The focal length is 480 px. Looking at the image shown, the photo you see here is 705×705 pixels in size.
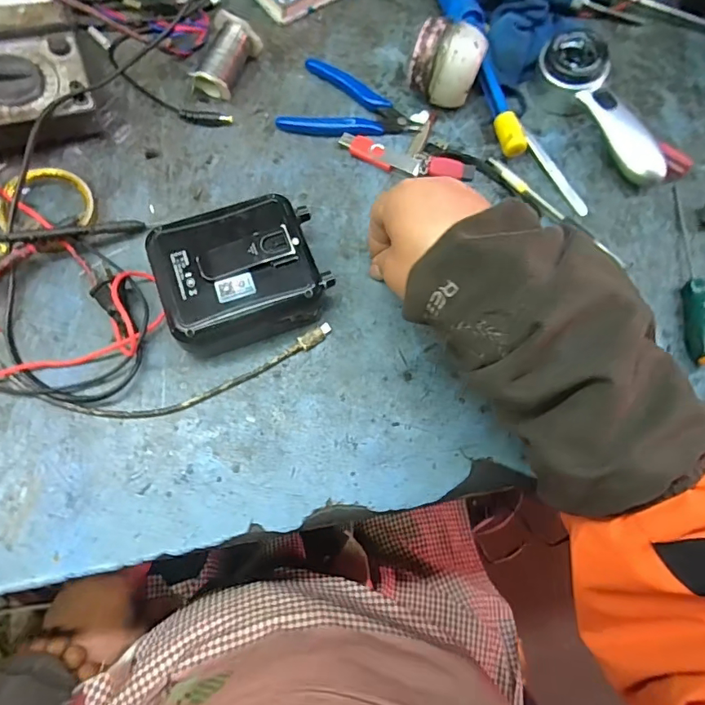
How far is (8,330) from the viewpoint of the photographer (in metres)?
0.358

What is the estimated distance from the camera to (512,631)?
20.11 inches

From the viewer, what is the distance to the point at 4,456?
33.1 centimetres

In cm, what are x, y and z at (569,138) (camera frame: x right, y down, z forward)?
(19.7, -19.5, 44.1)

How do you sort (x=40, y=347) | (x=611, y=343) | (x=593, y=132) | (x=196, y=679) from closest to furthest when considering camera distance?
(x=611, y=343), (x=196, y=679), (x=40, y=347), (x=593, y=132)

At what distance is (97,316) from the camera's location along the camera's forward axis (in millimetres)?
367

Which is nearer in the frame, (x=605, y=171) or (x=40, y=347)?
(x=40, y=347)

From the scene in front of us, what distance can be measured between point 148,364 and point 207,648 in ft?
0.698

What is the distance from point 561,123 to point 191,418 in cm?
41.4

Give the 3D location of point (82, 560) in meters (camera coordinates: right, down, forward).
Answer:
(-0.174, 0.135, 0.313)

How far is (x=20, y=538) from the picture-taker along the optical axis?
316 millimetres

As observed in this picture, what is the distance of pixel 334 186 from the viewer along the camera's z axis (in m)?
0.416

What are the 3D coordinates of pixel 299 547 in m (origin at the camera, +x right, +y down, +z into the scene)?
(-0.062, 0.229, 0.571)

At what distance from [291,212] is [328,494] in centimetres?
20.5

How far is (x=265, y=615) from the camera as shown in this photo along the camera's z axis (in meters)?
0.372

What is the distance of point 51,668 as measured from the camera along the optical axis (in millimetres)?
386

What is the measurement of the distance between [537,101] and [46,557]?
539mm

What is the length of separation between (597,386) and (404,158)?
0.865 feet

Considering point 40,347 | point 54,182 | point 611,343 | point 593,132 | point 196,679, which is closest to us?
point 611,343

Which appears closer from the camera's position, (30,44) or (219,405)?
(219,405)

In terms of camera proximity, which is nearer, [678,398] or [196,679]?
[678,398]

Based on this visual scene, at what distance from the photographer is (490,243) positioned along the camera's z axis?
258 mm

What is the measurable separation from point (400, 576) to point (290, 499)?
264 millimetres
